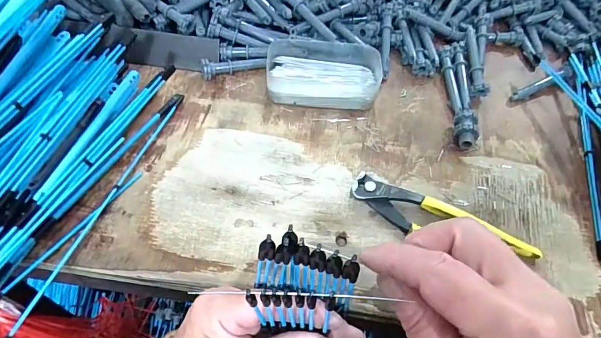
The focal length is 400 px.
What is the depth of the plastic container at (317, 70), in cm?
42.8
